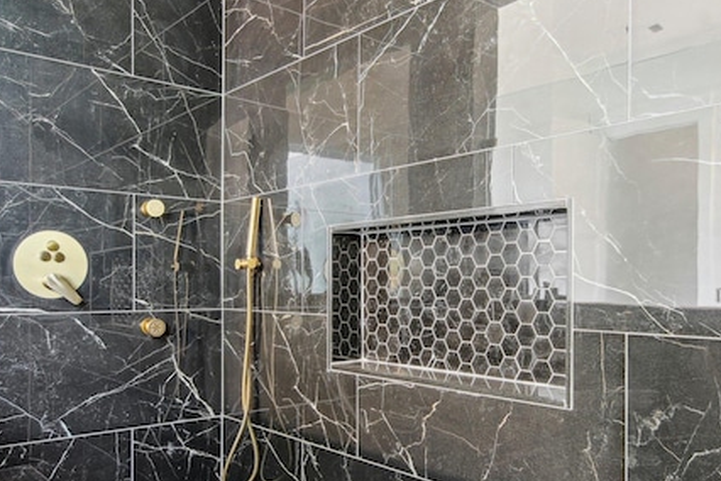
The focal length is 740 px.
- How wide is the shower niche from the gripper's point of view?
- 0.47 m
